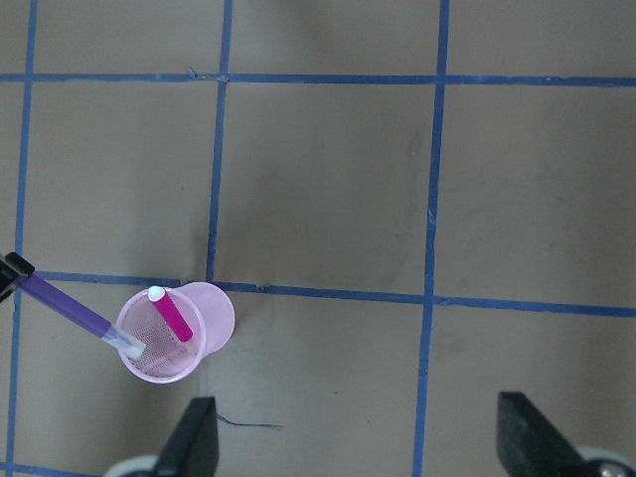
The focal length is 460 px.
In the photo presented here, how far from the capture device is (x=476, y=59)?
0.494 meters

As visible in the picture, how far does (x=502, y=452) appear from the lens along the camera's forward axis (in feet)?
0.464

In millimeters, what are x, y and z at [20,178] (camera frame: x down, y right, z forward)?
(-73, -364, 559)

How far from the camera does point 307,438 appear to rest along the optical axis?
51.6 cm

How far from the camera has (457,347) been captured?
49.7cm

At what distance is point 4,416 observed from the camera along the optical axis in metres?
0.562

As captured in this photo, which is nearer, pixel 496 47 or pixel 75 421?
pixel 496 47

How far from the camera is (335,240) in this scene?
512mm

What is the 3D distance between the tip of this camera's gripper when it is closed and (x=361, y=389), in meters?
0.367

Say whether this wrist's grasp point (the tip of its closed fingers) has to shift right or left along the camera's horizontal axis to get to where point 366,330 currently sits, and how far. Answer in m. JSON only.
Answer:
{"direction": "right", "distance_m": 0.039}

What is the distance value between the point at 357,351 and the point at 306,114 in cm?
26.8

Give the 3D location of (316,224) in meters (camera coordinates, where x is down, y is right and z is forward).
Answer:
(-0.016, -0.004, 0.515)

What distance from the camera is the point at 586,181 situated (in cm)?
48.0

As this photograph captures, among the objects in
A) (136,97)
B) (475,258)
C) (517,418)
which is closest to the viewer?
(517,418)

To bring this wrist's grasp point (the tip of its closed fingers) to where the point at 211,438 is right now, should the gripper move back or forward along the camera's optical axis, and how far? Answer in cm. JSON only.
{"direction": "back", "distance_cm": 2.2}

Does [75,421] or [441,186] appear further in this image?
[75,421]

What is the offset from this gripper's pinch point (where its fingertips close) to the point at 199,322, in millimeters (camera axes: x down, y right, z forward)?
(27, -133, 304)

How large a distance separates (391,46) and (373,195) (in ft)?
0.537

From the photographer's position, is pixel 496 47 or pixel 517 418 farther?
pixel 496 47

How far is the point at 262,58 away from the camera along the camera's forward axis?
20.56 inches

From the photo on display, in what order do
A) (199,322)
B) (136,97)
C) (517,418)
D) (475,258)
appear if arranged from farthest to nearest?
(136,97) > (475,258) > (199,322) > (517,418)

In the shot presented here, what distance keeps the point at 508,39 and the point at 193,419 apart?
505 mm

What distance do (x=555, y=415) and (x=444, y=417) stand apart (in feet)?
0.373

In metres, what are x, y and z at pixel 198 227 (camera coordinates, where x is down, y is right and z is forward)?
(-0.013, -0.140, 0.531)

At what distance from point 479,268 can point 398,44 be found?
0.848 ft

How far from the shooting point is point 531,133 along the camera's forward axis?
0.487 meters

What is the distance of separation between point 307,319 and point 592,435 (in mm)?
323
